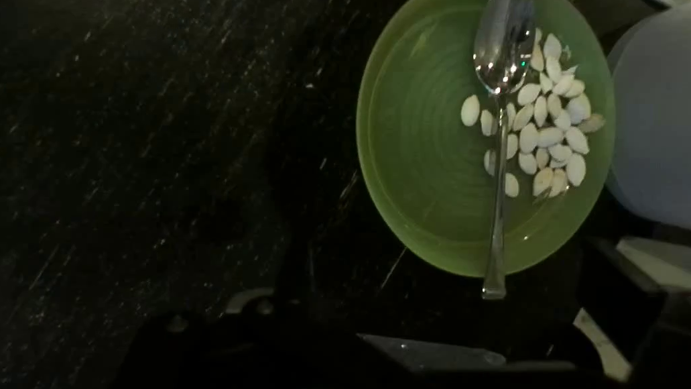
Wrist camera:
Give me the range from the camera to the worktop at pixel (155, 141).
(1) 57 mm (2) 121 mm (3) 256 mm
(3)
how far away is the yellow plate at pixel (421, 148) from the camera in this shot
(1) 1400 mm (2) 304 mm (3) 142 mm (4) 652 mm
(2)
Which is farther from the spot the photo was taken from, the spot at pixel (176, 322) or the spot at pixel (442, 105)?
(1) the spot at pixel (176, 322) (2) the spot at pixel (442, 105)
(2)
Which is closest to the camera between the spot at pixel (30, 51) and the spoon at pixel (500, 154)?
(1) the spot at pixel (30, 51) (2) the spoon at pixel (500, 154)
(1)
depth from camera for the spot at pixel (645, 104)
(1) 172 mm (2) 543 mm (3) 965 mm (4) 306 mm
(4)
